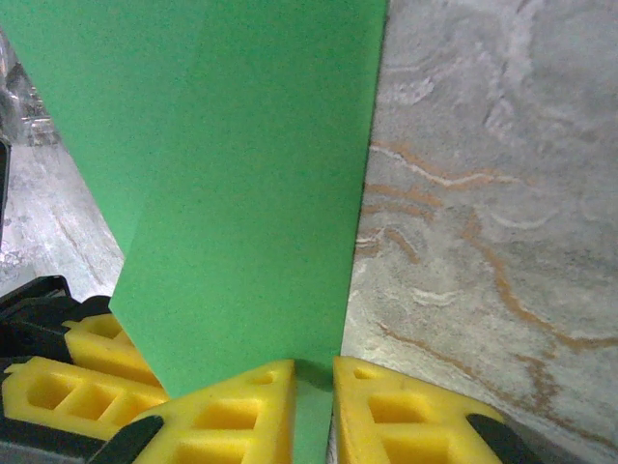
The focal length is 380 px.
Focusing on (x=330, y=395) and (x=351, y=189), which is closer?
(x=351, y=189)

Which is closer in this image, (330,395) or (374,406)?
(374,406)

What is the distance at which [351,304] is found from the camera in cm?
8.5

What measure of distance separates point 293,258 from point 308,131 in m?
0.028

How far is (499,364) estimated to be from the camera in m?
0.063

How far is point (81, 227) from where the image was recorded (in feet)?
0.872

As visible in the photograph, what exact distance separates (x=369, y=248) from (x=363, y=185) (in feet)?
0.043

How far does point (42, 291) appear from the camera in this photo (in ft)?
0.501

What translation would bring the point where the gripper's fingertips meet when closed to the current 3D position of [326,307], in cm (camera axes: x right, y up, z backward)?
(0.3, 1.8, 0.6)

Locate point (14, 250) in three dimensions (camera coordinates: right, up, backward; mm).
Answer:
(-470, -29, -593)

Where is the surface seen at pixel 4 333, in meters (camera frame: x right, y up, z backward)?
(-0.096, -0.032, -0.117)

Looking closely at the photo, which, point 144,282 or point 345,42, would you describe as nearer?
point 345,42

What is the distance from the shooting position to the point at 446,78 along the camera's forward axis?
0.186 feet

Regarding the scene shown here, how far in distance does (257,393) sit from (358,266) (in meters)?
0.032

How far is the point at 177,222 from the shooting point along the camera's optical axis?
0.089 metres

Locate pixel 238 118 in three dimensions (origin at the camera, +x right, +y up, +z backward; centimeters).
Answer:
(-1.4, 2.3, -7.6)

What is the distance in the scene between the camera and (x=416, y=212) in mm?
66

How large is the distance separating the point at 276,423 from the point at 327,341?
3.1cm

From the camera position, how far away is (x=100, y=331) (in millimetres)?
124

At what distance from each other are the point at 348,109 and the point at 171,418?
62mm

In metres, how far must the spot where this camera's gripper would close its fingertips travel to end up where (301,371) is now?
0.004

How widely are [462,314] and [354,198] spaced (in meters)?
0.029

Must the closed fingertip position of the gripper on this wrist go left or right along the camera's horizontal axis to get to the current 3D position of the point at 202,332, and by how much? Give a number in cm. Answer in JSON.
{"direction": "left", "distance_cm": 3.0}

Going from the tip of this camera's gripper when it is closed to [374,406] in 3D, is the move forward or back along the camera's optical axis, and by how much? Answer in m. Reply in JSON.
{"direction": "back", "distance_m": 0.024}

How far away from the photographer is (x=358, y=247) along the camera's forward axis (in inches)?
3.10
